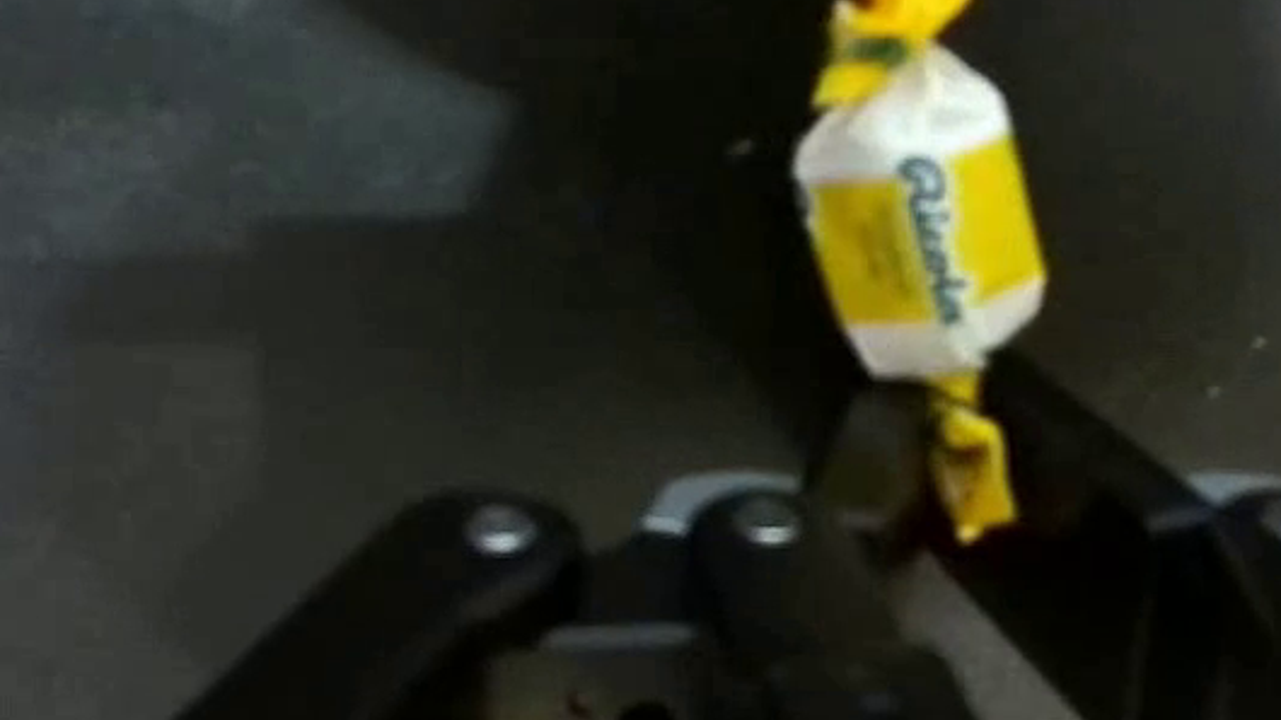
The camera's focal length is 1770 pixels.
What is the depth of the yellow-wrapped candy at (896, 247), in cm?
14.7
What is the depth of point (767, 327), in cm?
16.8
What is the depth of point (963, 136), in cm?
14.5
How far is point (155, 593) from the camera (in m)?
0.176
